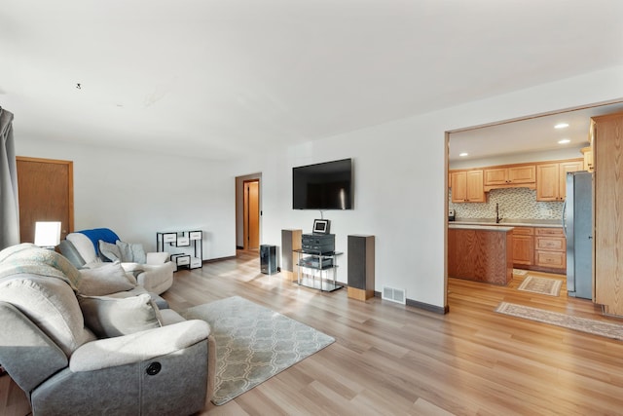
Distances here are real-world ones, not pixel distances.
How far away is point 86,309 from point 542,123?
5124 millimetres

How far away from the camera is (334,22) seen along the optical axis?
1.72m

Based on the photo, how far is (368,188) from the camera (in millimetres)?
4066

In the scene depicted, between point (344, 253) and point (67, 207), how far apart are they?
4.69 meters

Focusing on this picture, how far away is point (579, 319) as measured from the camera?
3.10 meters

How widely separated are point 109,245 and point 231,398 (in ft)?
11.5

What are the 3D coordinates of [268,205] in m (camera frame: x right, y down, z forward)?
(-0.88, -0.06, 5.66)

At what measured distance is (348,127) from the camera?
403 cm

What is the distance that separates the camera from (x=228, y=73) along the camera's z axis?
7.73ft

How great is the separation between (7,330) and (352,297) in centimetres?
337

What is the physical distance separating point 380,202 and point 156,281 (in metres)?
3.29

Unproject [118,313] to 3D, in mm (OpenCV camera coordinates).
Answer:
(-1125, 612, 1619)

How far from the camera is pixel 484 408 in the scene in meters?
1.75

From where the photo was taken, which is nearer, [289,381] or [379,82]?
[289,381]

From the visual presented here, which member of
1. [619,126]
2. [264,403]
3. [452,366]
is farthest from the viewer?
[619,126]

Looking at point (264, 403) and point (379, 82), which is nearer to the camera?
point (264, 403)

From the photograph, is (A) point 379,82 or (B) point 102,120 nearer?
(A) point 379,82

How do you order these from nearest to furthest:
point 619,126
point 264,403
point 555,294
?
point 264,403 < point 619,126 < point 555,294

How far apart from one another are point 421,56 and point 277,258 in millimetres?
4264

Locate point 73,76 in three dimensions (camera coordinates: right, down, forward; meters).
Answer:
(-2.03, -1.12, 2.37)

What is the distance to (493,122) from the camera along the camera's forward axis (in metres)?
2.94

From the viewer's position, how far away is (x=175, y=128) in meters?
3.91

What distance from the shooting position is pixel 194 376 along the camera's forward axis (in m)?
1.60
